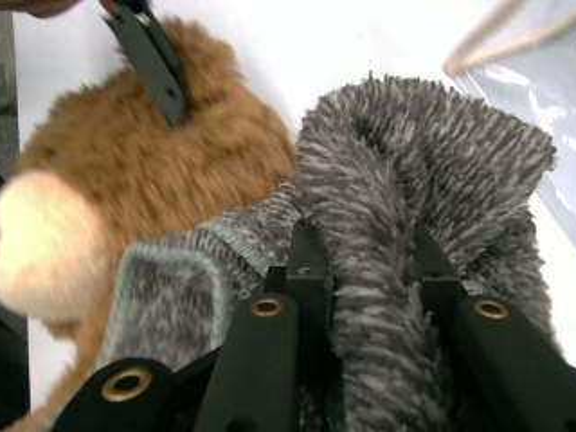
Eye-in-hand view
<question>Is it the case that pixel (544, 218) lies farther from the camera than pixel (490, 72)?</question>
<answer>no</answer>
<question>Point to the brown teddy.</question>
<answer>(98, 180)</answer>
